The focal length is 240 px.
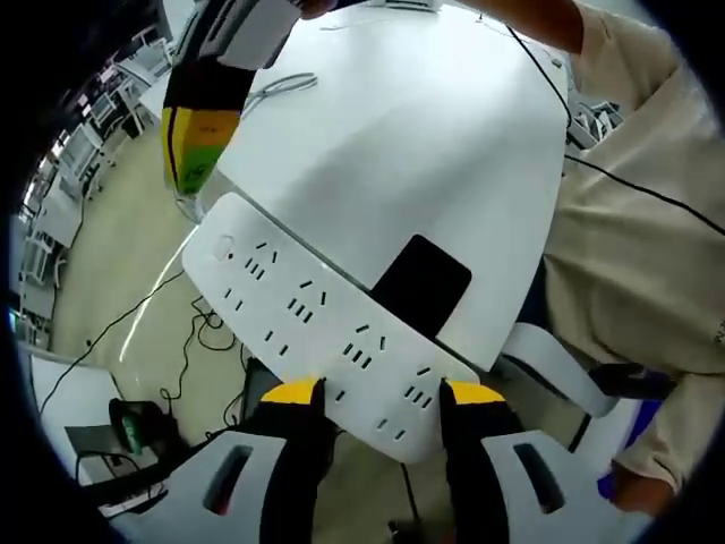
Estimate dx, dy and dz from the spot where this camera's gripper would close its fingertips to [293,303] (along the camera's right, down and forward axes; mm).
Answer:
(-48, -32, 9)

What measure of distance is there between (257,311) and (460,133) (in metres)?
0.242

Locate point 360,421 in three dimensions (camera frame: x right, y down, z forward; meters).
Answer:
(-0.010, 0.085, 0.116)

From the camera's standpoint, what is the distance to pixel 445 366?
12.5cm

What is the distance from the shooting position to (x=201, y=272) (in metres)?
0.136

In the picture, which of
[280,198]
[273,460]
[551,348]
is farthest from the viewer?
[551,348]

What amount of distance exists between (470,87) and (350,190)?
0.268m

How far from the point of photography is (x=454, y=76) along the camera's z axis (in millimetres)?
259

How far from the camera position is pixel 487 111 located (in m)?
0.229

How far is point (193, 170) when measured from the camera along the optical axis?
0.243 ft

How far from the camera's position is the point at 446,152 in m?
0.194

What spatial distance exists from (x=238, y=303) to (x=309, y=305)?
5.0 cm

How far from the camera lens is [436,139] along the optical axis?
0.652ft

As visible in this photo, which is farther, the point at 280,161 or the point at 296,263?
the point at 280,161

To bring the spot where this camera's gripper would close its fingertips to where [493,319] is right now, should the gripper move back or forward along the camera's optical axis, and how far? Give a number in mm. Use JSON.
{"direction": "forward", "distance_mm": 25}

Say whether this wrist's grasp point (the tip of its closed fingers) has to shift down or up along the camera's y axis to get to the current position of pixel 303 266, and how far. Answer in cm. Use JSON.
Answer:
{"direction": "up", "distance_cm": 5.3}

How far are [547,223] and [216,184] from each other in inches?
12.39

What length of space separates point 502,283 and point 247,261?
0.583 feet

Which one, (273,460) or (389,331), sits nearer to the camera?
(273,460)

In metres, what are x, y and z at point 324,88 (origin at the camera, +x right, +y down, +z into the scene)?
(-0.067, -0.225, 0.224)

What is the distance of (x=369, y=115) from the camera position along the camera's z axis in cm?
20.6

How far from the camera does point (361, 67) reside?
9.87 inches

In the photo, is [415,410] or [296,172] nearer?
[415,410]

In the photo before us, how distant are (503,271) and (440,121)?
168 mm

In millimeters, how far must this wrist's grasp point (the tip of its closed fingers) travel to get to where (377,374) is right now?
7

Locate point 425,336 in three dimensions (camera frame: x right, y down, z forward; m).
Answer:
(0.029, 0.040, 0.143)

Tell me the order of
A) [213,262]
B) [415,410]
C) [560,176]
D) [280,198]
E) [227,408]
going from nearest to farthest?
1. [415,410]
2. [213,262]
3. [280,198]
4. [560,176]
5. [227,408]
